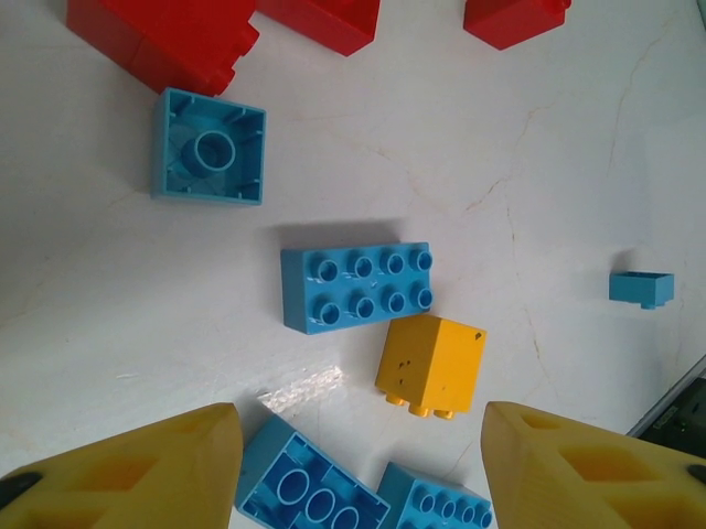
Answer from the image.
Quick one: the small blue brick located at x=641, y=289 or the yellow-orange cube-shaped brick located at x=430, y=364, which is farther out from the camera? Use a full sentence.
Checking the yellow-orange cube-shaped brick located at x=430, y=364 against the small blue brick located at x=641, y=289, the farther from the camera turns out to be the small blue brick.
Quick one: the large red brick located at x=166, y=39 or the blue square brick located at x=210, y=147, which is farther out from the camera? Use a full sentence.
Checking the blue square brick located at x=210, y=147 against the large red brick located at x=166, y=39, the farther from the camera turns out to be the blue square brick.
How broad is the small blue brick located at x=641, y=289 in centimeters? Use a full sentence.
The real-world width of the small blue brick located at x=641, y=289 is close to 2.6 cm.
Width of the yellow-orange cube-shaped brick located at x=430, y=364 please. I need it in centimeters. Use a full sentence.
The real-world width of the yellow-orange cube-shaped brick located at x=430, y=364 is close to 4.4 cm.
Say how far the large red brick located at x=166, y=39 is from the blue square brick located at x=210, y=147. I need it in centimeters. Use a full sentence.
The blue square brick located at x=210, y=147 lies at a distance from the large red brick located at x=166, y=39 of about 3.4 cm.
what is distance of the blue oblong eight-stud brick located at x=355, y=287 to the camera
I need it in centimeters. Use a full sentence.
The camera depth at the blue oblong eight-stud brick located at x=355, y=287 is 17.2 cm.
